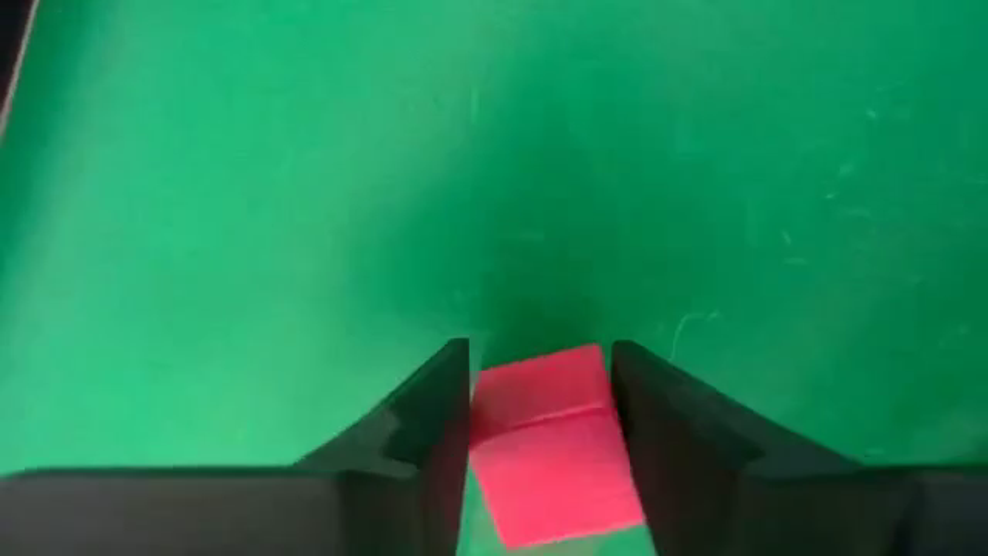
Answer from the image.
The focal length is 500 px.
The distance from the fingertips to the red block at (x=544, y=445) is 2.0 centimeters.
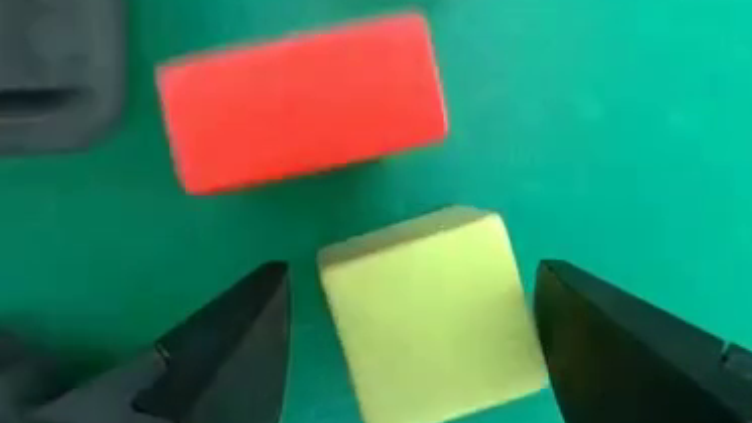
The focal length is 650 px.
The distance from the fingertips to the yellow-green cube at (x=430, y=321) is 1.2 centimeters.
